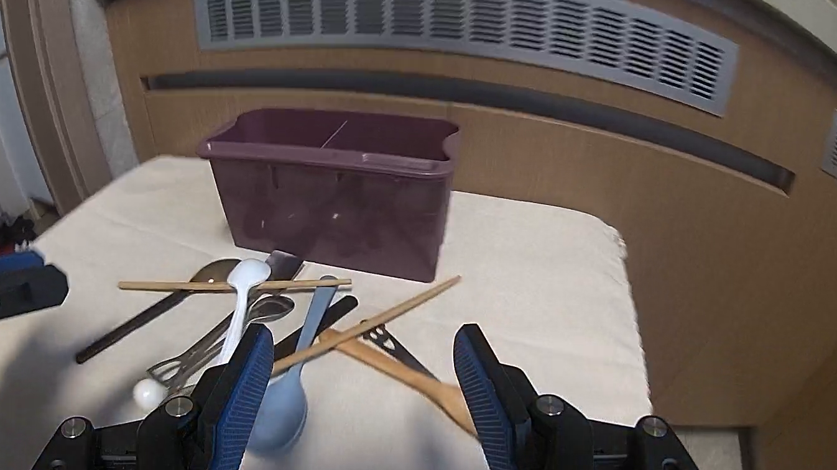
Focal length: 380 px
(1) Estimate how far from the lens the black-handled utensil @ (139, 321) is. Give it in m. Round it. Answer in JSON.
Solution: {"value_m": 0.26}
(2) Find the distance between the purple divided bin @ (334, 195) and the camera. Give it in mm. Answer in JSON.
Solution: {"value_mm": 262}
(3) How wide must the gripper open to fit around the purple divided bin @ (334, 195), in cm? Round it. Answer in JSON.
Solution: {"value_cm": 13}
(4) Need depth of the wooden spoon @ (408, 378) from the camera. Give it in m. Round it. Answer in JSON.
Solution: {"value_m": 0.22}
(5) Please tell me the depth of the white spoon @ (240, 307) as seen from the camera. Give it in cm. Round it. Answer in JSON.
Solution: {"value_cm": 26}
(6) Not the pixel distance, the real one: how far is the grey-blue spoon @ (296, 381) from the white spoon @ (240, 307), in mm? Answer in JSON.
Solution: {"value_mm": 73}
